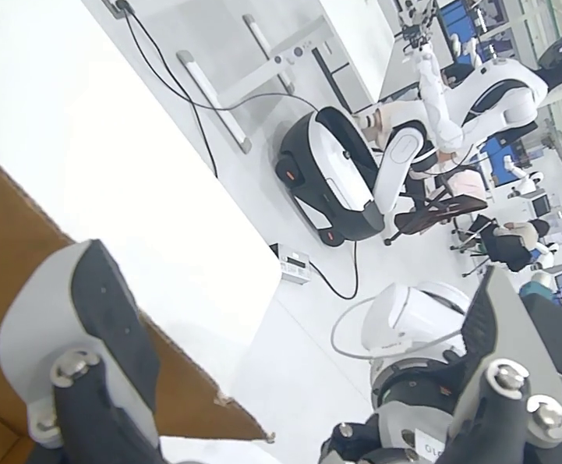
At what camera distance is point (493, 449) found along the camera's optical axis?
0.219ft

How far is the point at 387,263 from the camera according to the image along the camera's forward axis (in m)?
2.813

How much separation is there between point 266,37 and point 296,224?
1228 millimetres

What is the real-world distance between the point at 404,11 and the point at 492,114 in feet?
4.563

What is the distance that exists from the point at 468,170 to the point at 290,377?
73.94 inches

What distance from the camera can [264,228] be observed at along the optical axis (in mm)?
1854

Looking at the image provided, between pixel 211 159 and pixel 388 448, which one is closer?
pixel 388 448

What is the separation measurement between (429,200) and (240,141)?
57.17 inches

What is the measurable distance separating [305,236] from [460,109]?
975mm

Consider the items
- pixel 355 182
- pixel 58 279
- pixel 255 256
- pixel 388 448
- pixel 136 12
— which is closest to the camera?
pixel 58 279

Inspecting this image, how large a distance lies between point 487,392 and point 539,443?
0.014m

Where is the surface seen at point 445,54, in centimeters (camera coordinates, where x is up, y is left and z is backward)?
(130.7, -120.1, -270.8)

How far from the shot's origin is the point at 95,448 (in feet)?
0.208

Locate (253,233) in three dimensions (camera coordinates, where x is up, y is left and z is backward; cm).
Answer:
(-0.3, 4.6, -64.2)

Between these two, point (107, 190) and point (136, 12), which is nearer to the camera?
point (107, 190)

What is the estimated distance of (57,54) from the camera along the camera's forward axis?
0.443 metres

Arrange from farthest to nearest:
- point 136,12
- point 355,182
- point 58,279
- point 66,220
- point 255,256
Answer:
point 355,182 > point 136,12 > point 255,256 > point 66,220 > point 58,279

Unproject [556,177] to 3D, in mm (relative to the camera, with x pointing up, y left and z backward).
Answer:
(778, -3870, -5031)

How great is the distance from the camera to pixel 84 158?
1.425ft

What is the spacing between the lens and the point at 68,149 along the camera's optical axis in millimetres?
422

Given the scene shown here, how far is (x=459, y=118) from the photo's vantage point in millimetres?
1557

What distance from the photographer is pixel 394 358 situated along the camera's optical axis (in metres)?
0.264

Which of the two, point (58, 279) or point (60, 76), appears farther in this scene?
point (60, 76)
